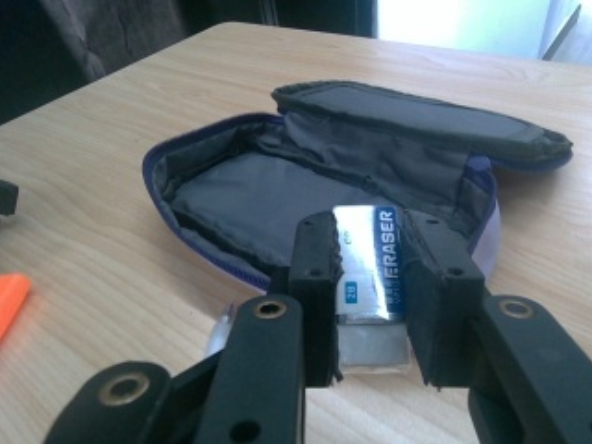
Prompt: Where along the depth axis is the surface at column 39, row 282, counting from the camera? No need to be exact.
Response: Approx. 27 cm

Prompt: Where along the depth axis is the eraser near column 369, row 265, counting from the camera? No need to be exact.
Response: Approx. 9 cm

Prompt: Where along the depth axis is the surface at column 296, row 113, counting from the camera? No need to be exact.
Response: Approx. 31 cm

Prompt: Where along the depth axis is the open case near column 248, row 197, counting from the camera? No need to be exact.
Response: Approx. 28 cm

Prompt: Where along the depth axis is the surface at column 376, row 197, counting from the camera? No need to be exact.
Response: Approx. 26 cm

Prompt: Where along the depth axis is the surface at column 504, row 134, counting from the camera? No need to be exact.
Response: Approx. 23 cm

